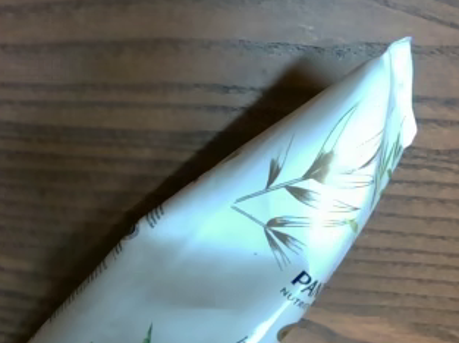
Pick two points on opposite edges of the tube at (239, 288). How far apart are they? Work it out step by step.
Real size ≈ 5.7 cm
Edge pixels: (166, 202), (282, 338)
Size in the image = √((282 - 166)² + (338 - 202)²) = 179 px
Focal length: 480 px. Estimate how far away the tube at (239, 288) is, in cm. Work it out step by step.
Depth = focal length · real size / size in the image = 480 · 5.7 / 179 = 15.3 cm
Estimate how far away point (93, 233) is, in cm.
18.0
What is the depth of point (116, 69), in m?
0.165
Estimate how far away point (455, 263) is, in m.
0.210
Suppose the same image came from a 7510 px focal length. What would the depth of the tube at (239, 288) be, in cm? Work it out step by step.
Depth = focal length · real size / size in the image = 7510 · 5.7 / 179 = 239.1 cm
